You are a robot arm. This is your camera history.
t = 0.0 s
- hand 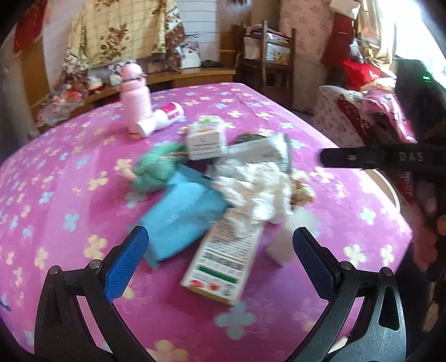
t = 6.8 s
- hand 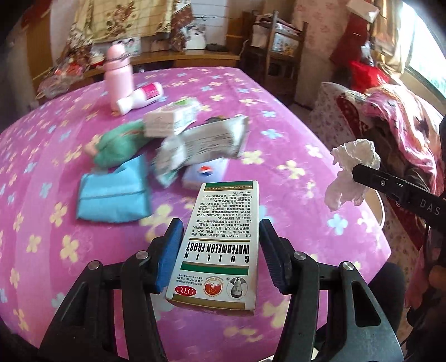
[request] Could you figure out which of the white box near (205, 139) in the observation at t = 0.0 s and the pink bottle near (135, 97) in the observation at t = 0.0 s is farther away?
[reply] the pink bottle
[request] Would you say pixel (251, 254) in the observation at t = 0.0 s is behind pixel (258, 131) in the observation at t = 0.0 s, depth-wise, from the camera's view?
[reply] no
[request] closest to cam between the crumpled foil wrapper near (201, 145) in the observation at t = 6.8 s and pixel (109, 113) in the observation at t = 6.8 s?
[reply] the crumpled foil wrapper near (201, 145) in the observation at t = 6.8 s
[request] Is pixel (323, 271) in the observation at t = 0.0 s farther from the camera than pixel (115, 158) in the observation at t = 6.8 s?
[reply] no
